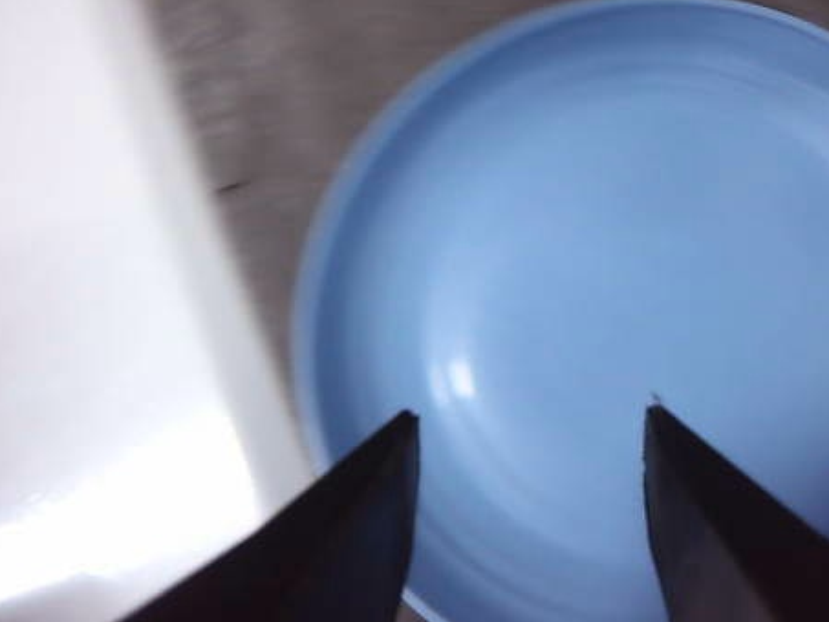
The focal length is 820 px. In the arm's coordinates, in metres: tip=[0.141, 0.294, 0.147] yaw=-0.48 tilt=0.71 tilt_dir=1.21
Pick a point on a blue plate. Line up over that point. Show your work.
Blue plate: pixel (683, 200)
Going straight down, the gripper lands at: (569, 478)
Error right in the image ≈ 0.036 m
Error up in the image ≈ 0.083 m
Image right, in the arm's axes = (cos(yaw), sin(yaw)) = (cos(-0.48), sin(-0.48)) = (0.887, -0.462)
Image up, in the arm's axes = (-sin(yaw), cos(yaw)) = (0.462, 0.887)
Move = error right * image right + error up * image up = 0.036 * (0.887, -0.462) + 0.083 * (0.462, 0.887) = (0.070, 0.057) m
New position = tip + move = (0.141, 0.294) + (0.070, 0.057) = (0.211, 0.351) m
Distance to move = sqrt(0.070^2 + 0.057^2) = 0.090 m
Lined up to begin with (within 0.02 m)? 0.090 >= 0.02, so no
